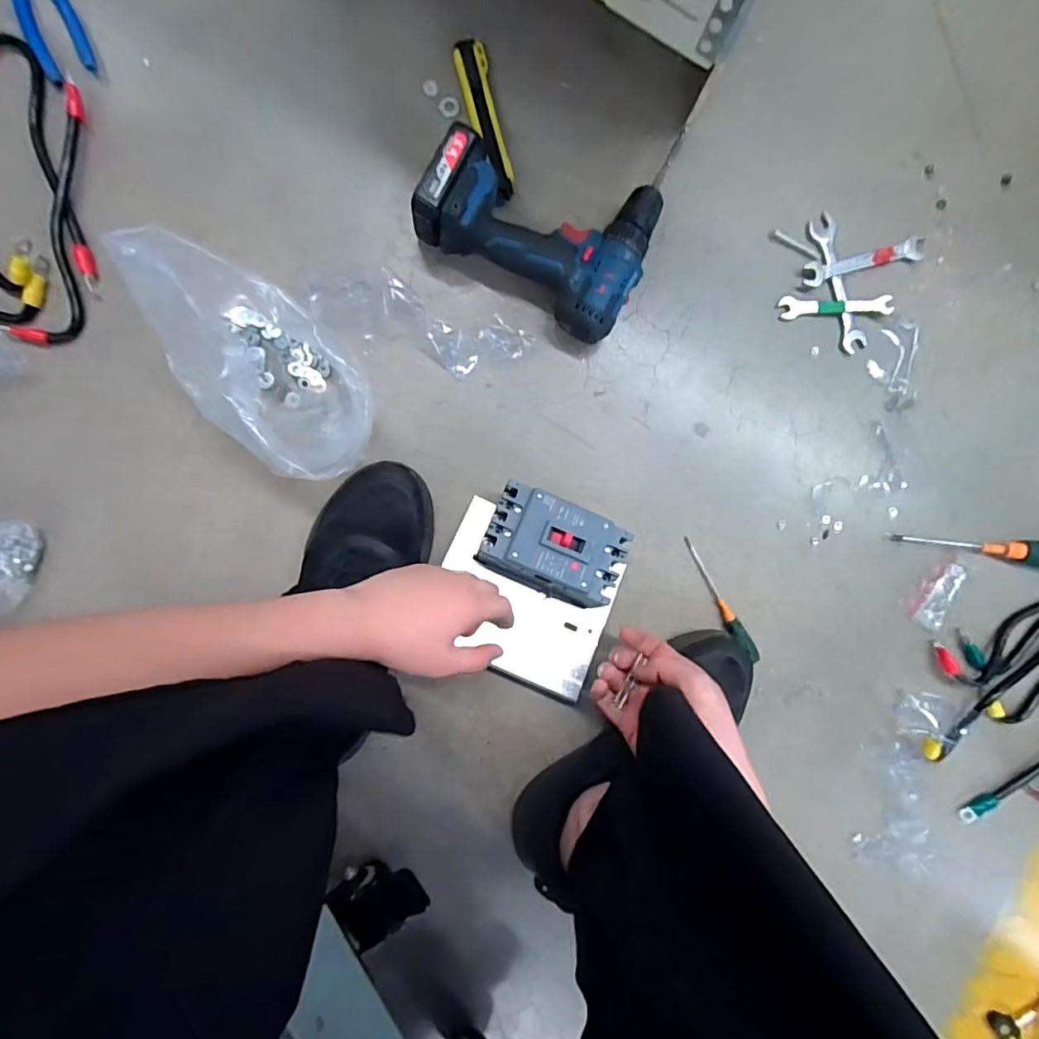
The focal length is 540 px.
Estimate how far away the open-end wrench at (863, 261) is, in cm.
56.4
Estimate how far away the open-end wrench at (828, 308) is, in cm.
56.3
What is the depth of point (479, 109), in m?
0.53
